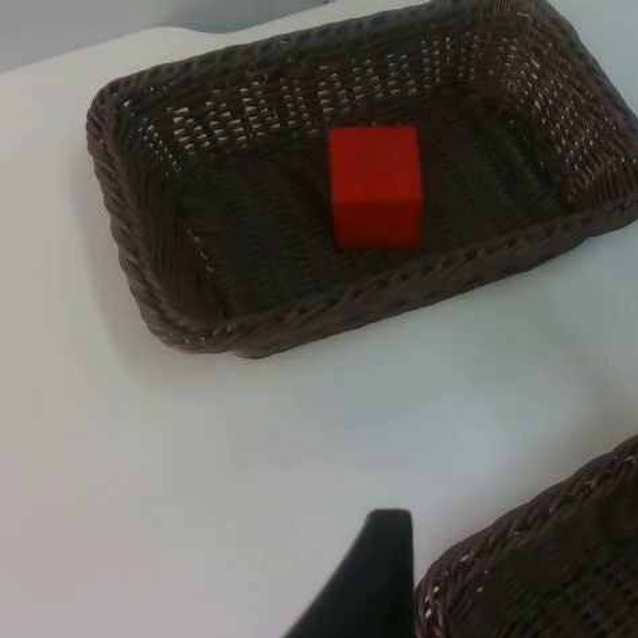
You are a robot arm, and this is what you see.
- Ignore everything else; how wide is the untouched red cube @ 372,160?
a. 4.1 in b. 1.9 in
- b. 1.9 in
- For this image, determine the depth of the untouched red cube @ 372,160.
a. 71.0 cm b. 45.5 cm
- b. 45.5 cm
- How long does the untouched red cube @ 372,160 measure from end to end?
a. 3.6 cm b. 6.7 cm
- b. 6.7 cm
